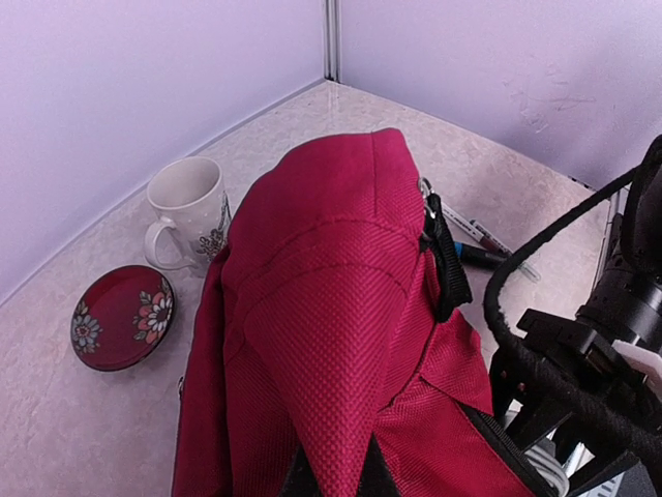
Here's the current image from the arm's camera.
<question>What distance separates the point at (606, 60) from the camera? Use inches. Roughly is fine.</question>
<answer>18 inches</answer>
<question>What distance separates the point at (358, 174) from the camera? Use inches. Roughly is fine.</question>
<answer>4 inches</answer>
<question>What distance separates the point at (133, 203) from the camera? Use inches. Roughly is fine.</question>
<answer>23 inches</answer>
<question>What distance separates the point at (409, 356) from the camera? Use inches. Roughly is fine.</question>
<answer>5 inches</answer>
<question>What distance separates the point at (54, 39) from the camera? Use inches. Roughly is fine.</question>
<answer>14 inches</answer>
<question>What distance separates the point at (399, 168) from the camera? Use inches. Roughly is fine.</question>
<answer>4 inches</answer>
